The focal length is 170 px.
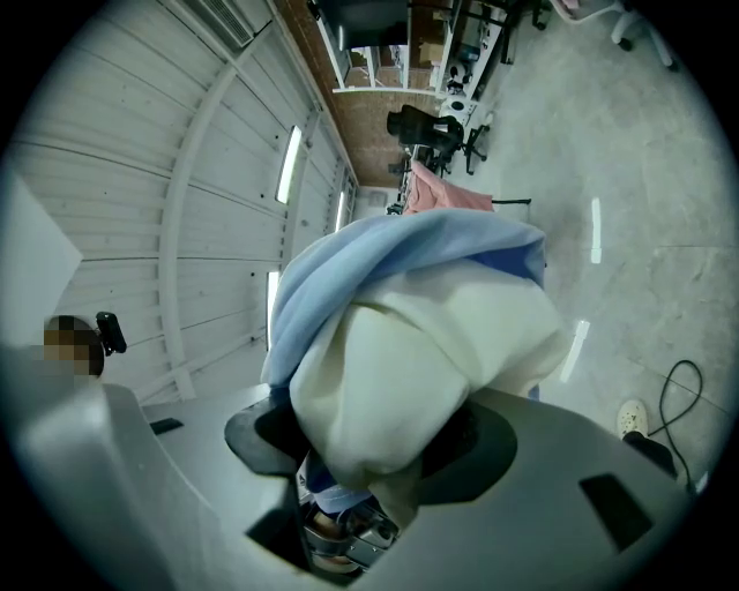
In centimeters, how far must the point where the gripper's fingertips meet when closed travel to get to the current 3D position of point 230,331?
271.2

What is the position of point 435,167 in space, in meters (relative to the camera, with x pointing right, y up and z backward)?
(1.377, 2.616, -3.073)

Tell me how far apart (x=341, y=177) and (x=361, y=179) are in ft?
3.944

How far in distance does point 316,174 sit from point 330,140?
3.810 ft

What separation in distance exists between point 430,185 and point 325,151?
406.3 cm

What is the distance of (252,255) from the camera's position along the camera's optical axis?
2.230 m

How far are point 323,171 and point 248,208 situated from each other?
270.1 centimetres

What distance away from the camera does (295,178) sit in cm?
274.0

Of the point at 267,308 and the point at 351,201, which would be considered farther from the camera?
the point at 351,201

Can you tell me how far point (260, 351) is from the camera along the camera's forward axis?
8.682 feet

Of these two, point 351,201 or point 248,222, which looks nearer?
point 248,222

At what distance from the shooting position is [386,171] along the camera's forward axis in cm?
477.8

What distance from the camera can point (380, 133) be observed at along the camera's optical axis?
3.136 m

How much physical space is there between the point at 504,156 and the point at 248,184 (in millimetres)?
2943

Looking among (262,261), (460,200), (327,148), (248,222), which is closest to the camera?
(460,200)

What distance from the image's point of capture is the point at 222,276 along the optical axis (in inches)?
69.65

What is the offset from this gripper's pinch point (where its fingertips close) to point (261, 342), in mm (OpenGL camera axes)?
(-1866, -803, -2568)

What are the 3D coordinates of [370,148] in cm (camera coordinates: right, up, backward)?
(0.1, 372.9, -374.9)

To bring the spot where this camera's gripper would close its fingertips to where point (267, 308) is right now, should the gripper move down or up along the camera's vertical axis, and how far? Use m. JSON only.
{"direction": "down", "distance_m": 0.171}

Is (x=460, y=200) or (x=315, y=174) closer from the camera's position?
(x=460, y=200)

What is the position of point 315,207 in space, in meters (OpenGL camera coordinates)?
(-1.307, 2.066, -3.865)

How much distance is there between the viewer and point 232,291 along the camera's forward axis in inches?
77.46

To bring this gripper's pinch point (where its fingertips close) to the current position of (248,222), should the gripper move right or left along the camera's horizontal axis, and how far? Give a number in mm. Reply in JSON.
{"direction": "left", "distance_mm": 1662}

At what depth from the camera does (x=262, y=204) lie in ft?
7.223

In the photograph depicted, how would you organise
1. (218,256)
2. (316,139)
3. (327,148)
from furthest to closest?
(327,148)
(316,139)
(218,256)

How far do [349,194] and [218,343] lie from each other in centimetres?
547.7

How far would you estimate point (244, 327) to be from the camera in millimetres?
2244
